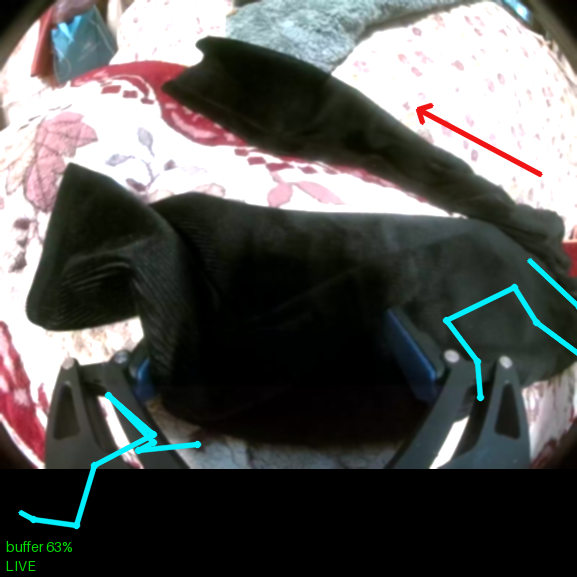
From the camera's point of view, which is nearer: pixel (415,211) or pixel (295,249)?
pixel (295,249)
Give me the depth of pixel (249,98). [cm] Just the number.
24.0
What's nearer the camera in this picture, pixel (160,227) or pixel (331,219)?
pixel (160,227)
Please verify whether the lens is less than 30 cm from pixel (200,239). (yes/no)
Yes
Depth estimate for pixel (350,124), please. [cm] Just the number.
23.4
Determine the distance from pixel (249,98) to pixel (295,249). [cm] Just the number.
22.0
